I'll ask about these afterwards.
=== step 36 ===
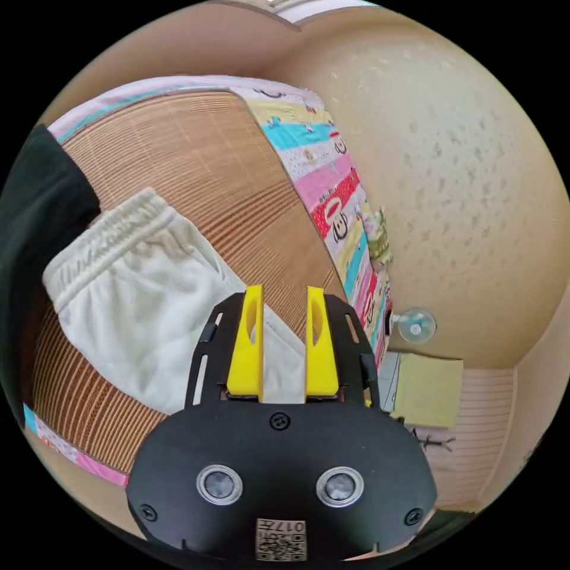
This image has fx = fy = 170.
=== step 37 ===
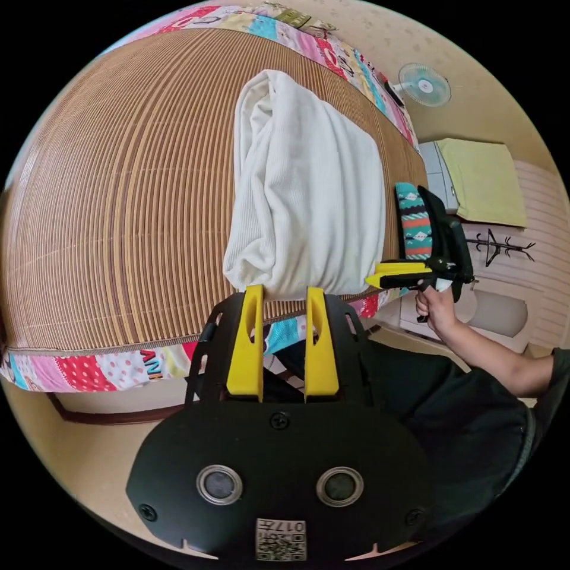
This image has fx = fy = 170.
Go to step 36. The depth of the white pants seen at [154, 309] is 232 millimetres.
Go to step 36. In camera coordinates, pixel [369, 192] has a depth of 1143 millimetres.
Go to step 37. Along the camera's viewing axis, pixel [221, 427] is 42 millimetres out.
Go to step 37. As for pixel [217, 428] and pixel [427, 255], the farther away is pixel [427, 255].
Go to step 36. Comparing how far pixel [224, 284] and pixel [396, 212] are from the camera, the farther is pixel [396, 212].
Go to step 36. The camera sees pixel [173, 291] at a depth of 258 millimetres.
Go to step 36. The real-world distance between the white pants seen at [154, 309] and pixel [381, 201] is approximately 1556 millimetres.
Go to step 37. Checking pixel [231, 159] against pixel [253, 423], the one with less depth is pixel [253, 423].
